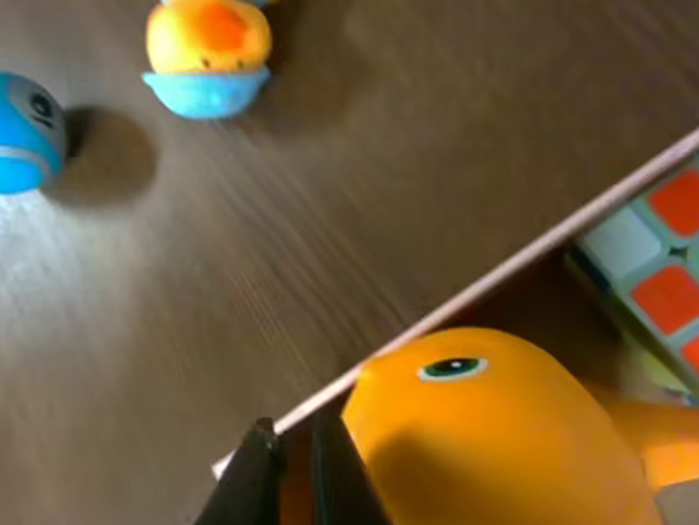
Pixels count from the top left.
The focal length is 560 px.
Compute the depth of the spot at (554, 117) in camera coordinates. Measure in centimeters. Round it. 23 cm
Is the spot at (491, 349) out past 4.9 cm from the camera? yes
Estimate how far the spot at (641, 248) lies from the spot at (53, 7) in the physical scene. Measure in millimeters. 318 mm
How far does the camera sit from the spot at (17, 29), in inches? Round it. 12 in
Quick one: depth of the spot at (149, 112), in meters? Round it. 0.28 m
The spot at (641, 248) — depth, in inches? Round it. 7 in
